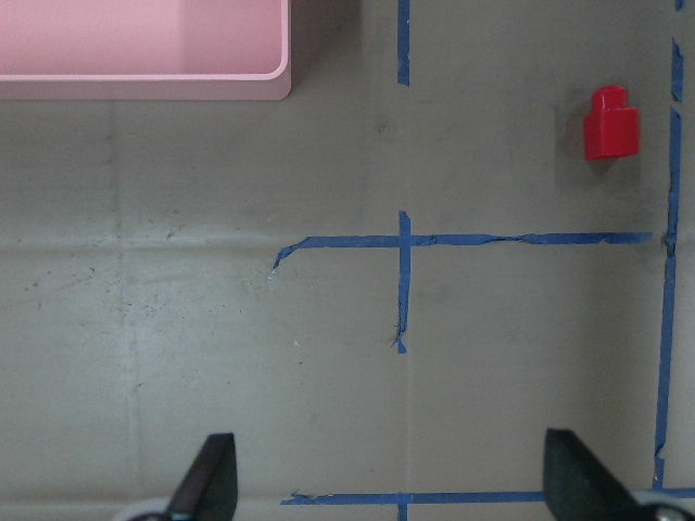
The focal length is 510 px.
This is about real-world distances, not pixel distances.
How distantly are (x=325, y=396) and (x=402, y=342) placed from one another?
0.086 m

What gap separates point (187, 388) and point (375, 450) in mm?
182

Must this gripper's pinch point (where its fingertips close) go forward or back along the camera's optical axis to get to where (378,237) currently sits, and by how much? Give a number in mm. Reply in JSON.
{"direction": "forward", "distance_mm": 288}

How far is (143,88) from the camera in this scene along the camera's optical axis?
371 mm

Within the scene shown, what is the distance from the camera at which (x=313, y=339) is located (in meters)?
0.457

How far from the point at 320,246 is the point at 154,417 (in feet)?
0.719

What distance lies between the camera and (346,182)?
1.453 ft

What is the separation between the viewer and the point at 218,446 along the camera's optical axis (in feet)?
0.444

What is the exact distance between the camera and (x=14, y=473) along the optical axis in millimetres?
468

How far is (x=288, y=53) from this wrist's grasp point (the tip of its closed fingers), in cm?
26.3

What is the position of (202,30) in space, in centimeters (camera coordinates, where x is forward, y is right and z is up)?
(42.7, -12.5, 19.5)

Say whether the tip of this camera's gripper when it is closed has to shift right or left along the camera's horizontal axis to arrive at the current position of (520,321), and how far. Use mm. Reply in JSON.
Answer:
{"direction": "right", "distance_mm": 142}

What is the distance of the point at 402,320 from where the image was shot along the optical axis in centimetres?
45.5

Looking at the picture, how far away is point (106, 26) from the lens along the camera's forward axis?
0.426 m

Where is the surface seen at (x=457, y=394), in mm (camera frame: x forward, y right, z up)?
(462, 99, -123)

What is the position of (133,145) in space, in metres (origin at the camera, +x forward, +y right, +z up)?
(0.439, -0.188, 0.100)

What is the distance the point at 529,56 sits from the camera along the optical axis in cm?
43.3

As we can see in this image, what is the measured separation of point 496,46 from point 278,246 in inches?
10.07

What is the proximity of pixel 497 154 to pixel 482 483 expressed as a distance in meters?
0.302

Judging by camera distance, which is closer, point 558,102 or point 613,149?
point 613,149

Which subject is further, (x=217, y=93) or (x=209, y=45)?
(x=209, y=45)

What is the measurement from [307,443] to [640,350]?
1.035 feet

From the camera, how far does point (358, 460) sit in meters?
0.468

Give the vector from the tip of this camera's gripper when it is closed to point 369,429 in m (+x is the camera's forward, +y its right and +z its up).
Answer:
(0.305, 0.007, -0.098)

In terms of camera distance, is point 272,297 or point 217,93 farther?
point 272,297
